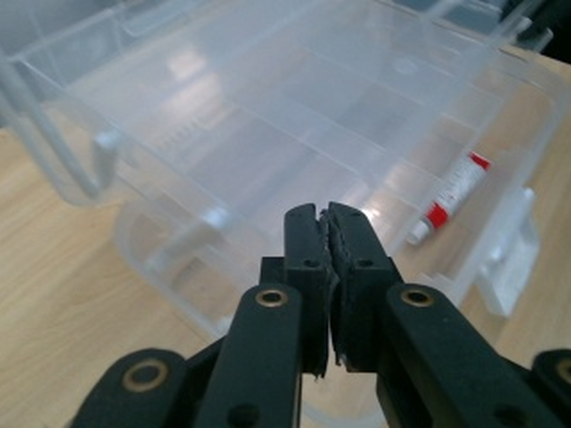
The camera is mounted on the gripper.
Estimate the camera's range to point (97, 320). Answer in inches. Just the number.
12
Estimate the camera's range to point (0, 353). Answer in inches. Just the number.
11
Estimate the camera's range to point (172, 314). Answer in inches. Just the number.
12
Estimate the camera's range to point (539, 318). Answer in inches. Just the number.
12
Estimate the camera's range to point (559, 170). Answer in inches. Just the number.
15
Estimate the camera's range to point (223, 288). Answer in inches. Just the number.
12
